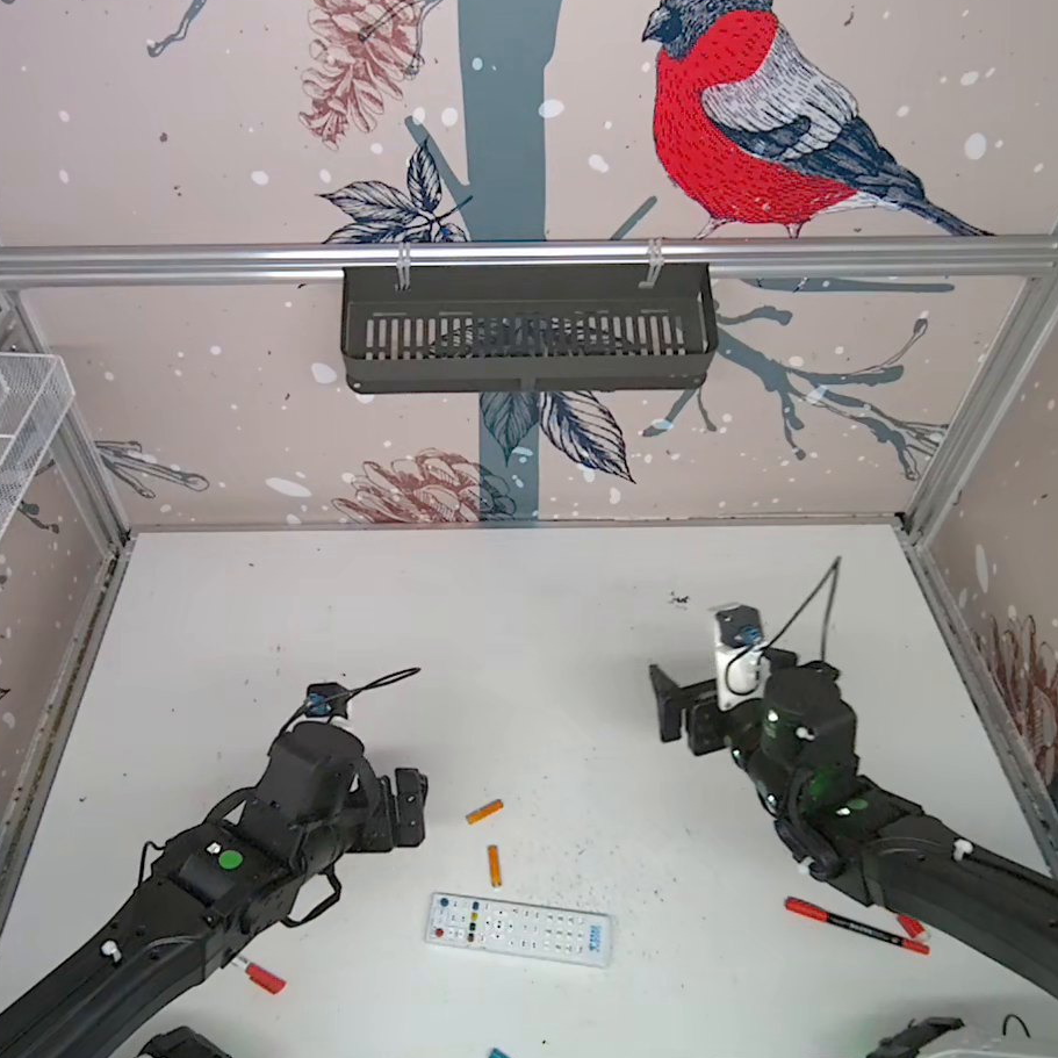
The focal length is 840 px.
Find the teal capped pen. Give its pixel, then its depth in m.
(494, 1056), 0.787 m
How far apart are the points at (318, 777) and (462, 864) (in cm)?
35.2
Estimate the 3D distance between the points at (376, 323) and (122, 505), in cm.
54.5
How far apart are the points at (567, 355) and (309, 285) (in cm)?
33.4
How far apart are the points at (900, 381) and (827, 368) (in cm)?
9.6
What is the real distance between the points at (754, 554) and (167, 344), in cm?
85.9
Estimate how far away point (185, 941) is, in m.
0.52
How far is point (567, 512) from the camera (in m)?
1.28
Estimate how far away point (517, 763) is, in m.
1.01
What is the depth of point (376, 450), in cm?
120.3
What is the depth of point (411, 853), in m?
0.93
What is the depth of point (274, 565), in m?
1.22
